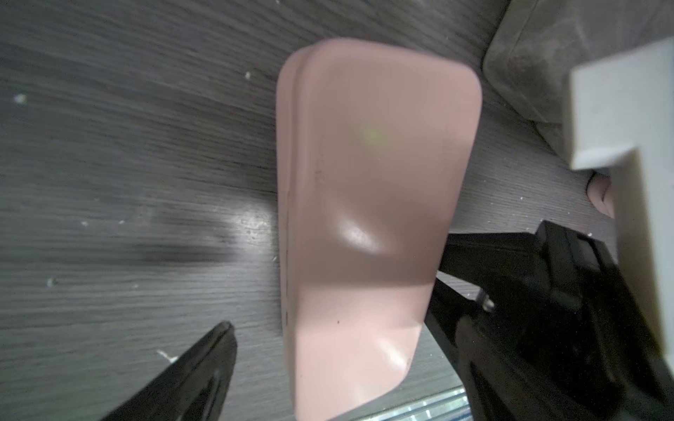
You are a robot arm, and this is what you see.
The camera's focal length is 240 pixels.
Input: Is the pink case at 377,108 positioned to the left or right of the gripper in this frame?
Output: Right.
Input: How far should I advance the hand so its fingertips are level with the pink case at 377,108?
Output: 0.011 m.
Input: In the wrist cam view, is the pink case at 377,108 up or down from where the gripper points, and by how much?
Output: 0.080 m up.
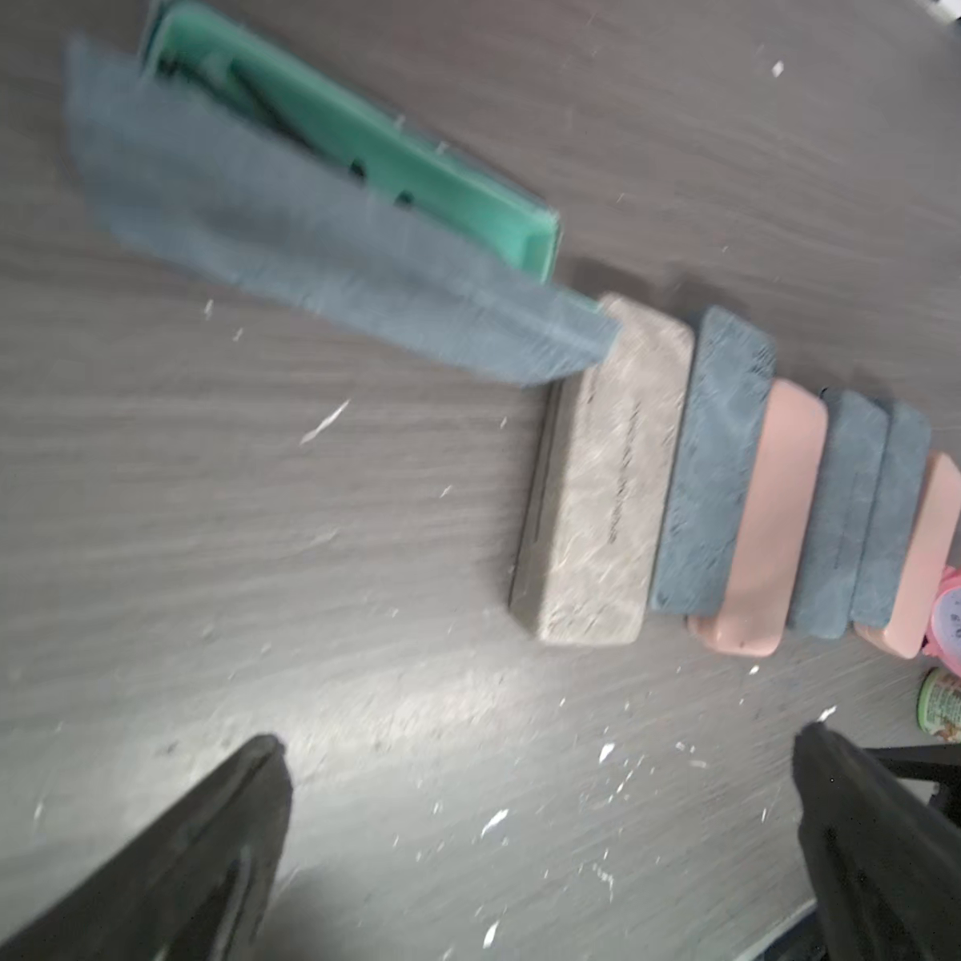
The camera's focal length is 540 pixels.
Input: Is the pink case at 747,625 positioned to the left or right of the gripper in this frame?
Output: Right.
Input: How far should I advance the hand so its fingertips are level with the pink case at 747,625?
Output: 0.194 m.
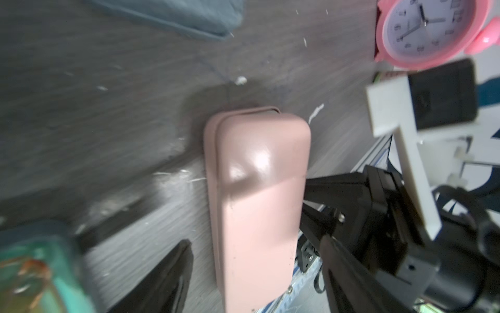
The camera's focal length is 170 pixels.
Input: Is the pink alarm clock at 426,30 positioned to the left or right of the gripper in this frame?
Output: Right.
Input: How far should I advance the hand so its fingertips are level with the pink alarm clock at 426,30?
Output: 0.210 m.
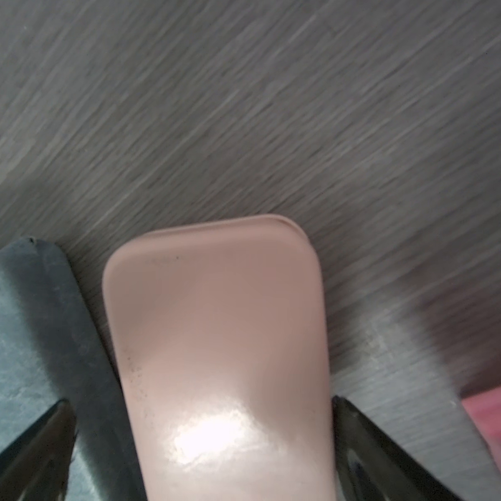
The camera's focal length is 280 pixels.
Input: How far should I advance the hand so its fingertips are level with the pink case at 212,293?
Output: 0.005 m.
